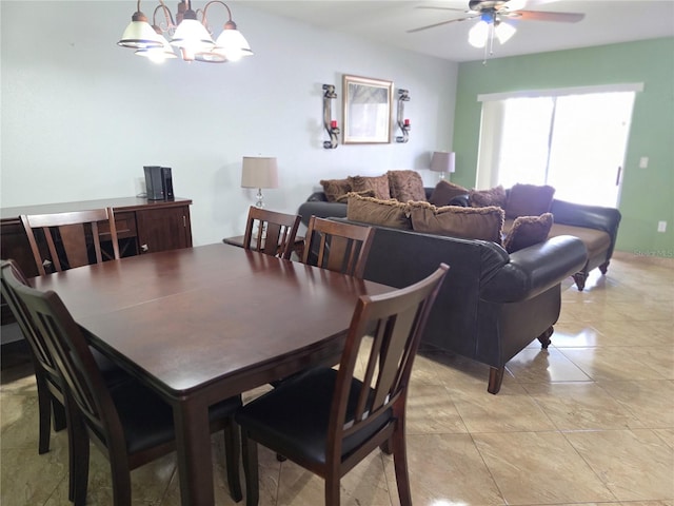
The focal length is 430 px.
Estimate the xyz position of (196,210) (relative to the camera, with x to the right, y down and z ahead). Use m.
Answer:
(-1.24, -0.38, 3.76)

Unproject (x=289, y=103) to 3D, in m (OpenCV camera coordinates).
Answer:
(-0.48, -1.51, 4.30)

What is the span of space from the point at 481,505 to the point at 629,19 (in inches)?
179

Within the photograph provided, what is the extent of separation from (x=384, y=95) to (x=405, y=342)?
15.1ft

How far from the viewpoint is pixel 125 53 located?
124 inches

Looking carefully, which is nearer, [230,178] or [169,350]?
[169,350]

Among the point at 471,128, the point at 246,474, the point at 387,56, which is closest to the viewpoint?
the point at 246,474

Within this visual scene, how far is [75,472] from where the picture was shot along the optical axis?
1.55 metres

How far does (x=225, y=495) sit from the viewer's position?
169cm

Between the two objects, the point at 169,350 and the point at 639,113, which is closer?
the point at 169,350

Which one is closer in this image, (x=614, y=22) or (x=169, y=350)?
(x=169, y=350)

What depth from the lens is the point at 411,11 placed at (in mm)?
3820

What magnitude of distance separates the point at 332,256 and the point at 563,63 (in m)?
4.99

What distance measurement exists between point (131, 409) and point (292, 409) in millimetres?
541

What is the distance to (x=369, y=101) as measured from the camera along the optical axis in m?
5.11

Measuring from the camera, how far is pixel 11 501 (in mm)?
1660

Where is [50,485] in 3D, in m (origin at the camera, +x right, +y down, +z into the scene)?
(-1.17, 0.95, 1.74)

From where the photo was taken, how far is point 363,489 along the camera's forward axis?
5.65ft

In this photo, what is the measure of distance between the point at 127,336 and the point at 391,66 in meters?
4.95

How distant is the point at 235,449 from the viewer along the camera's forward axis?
63.5 inches

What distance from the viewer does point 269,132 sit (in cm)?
420

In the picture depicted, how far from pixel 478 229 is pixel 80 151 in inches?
109

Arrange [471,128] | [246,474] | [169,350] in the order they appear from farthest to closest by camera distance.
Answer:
[471,128]
[246,474]
[169,350]
